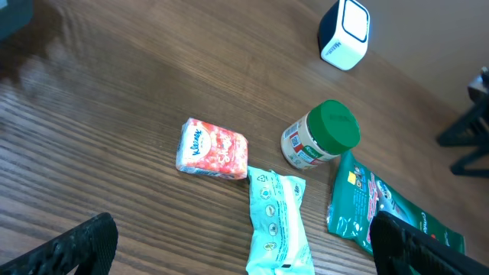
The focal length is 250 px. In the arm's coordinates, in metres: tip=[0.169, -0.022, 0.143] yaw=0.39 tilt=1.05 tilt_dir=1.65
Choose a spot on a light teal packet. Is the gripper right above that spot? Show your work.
Light teal packet: pixel (276, 222)
Going straight down, the gripper lands at: (156, 254)
Gap right in the picture ≈ 0.105 m
Gap up in the picture ≈ 0.032 m
Picture right, in the arm's axes = (cos(yaw), sin(yaw)) = (cos(0.39), sin(0.39)) = (0.925, 0.380)
Picture up, in the arm's axes = (-sin(yaw), cos(yaw)) = (-0.380, 0.925)
Move = gap right * picture right + gap up * picture up = 0.105 * (0.925, 0.380) + 0.032 * (-0.380, 0.925) = (0.085, 0.070) m
New position = tip + move = (0.169, -0.022) + (0.085, 0.070) = (0.254, 0.048) m
Length of the move = sqrt(0.085^2 + 0.070^2) = 0.110 m
Lined up (within 0.02 m)? 0.110 >= 0.02, so no
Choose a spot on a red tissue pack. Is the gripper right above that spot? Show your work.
Red tissue pack: pixel (212, 149)
Going straight down, the gripper lands at: (156, 254)
Gap right in the picture ≈ 0.033 m
Gap up in the picture ≈ 0.099 m
Picture right, in the arm's axes = (cos(yaw), sin(yaw)) = (cos(0.39), sin(0.39)) = (0.925, 0.380)
Picture up, in the arm's axes = (-sin(yaw), cos(yaw)) = (-0.380, 0.925)
Move = gap right * picture right + gap up * picture up = 0.033 * (0.925, 0.380) + 0.099 * (-0.380, 0.925) = (-0.007, 0.104) m
New position = tip + move = (0.169, -0.022) + (-0.007, 0.104) = (0.162, 0.082) m
Length of the move = sqrt((-0.007)^2 + 0.104^2) = 0.104 m
Lined up (within 0.02 m)? 0.104 >= 0.02, so no
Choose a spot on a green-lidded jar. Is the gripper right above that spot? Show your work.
Green-lidded jar: pixel (321, 136)
Going straight down, the gripper lands at: (156, 254)
Gap right in the picture ≈ 0.148 m
Gap up in the picture ≈ 0.127 m
Picture right, in the arm's axes = (cos(yaw), sin(yaw)) = (cos(0.39), sin(0.39)) = (0.925, 0.380)
Picture up, in the arm's axes = (-sin(yaw), cos(yaw)) = (-0.380, 0.925)
Move = gap right * picture right + gap up * picture up = 0.148 * (0.925, 0.380) + 0.127 * (-0.380, 0.925) = (0.089, 0.174) m
New position = tip + move = (0.169, -0.022) + (0.089, 0.174) = (0.258, 0.152) m
Length of the move = sqrt(0.089^2 + 0.174^2) = 0.195 m
Lined up (within 0.02 m)? 0.195 >= 0.02, so no
